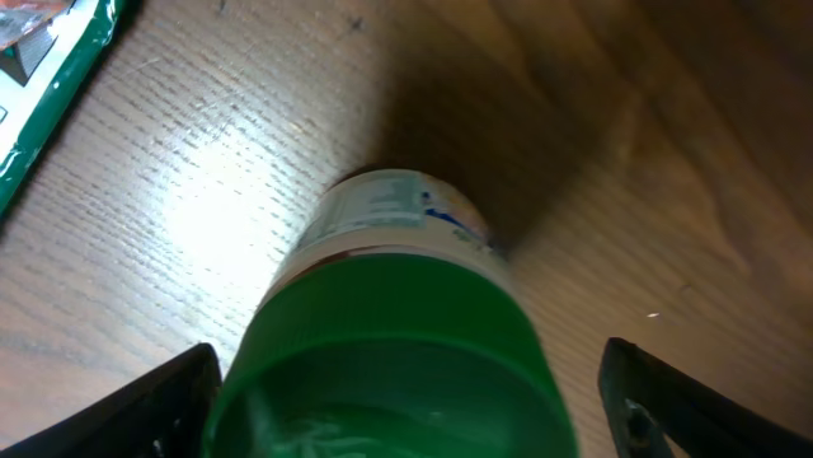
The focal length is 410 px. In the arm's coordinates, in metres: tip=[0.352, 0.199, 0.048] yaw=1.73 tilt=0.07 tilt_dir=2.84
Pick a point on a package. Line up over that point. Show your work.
Package: at (60, 38)
Going straight down, the gripper lands at: (398, 266)
Offset right in the picture ~ -0.091 m
Offset up in the picture ~ 0.074 m
Picture right, in the arm's axes = (cos(yaw), sin(yaw)) = (cos(1.73), sin(1.73)) = (-0.159, 0.987)
Picture up, in the arm's axes = (-sin(yaw), cos(yaw)) = (-0.987, -0.159)
Move = offset right * picture right + offset up * picture up = -0.091 * (-0.159, 0.987) + 0.074 * (-0.987, -0.159) = (-0.059, -0.102) m
Target = tip + move = (0.352, 0.199) + (-0.059, -0.102) = (0.293, 0.097) m
Length of the move = sqrt((-0.059)**2 + (-0.102)**2) = 0.118 m
Lined up already (within 0.02 m)? 0.118 >= 0.02, so no
